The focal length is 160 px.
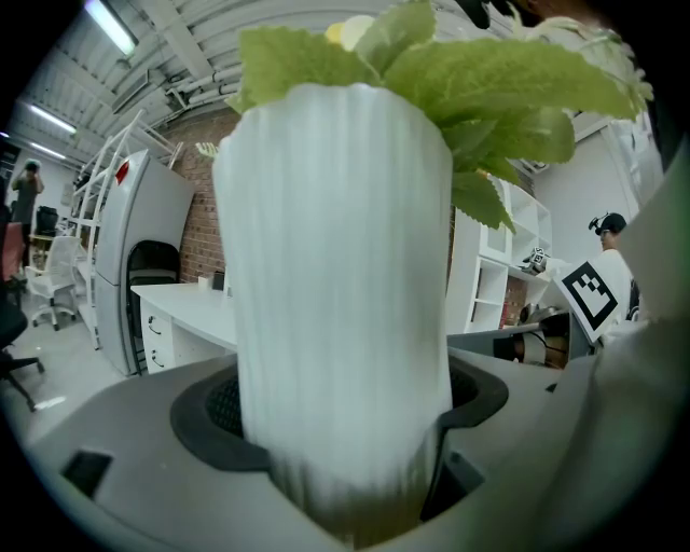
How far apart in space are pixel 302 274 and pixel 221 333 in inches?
25.89

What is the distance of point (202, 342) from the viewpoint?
2.278 ft

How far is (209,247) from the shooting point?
42.07 inches

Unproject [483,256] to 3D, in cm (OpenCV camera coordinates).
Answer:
(84.0, -11.1, 81.5)

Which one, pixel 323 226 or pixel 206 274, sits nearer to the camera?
pixel 323 226

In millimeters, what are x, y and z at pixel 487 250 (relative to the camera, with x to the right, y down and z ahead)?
(880, -146, 815)

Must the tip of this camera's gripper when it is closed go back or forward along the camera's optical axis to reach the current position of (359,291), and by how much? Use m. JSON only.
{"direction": "back", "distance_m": 0.057}

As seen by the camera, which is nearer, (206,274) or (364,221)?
(364,221)

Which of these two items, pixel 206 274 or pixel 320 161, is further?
pixel 206 274

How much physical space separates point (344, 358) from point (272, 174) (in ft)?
0.24

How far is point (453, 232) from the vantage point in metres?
1.08

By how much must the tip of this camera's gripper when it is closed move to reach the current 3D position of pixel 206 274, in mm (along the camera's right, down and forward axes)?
(-1098, -52, 939)

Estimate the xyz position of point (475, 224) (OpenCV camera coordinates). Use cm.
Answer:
(83.9, -31.9, 86.0)

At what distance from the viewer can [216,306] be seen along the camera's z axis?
0.69 meters

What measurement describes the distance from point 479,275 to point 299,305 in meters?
1.43

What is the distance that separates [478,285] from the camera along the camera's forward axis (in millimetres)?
1038

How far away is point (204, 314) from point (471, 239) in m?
1.53

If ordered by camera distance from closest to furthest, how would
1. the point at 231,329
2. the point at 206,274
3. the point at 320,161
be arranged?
the point at 320,161, the point at 231,329, the point at 206,274

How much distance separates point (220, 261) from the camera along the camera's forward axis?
107.4 centimetres

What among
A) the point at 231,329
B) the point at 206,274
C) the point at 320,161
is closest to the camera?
the point at 320,161

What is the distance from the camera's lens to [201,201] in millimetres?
1062

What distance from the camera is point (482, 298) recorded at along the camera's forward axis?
3.271ft

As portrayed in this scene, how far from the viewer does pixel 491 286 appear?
95.0cm

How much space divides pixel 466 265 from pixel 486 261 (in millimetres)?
133

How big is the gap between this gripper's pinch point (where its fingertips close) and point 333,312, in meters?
0.07

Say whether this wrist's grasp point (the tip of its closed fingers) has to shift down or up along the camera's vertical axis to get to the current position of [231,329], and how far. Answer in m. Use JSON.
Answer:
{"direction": "down", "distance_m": 0.164}

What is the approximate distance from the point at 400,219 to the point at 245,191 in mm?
61
